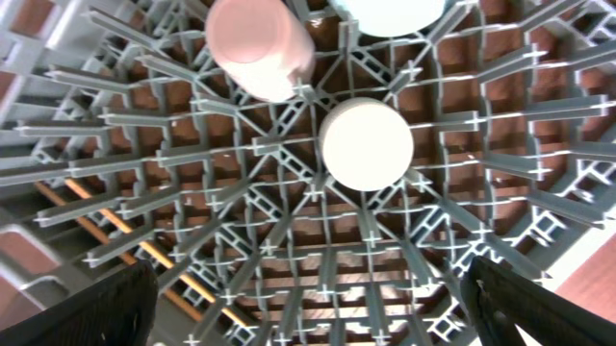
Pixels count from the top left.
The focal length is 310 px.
Operator: Determine if the end effector, advanced 30cm along its pointing direction, would still be short of the pink cup at (257,37). (yes/no)
Robot: No
Operator: To aim the TCP right at the pink cup at (257,37), is that up or down in the image?
Robot: Up
Operator: Which side would I find the pink cup at (257,37) on relative to my fingers, left or right?
Robot: Left
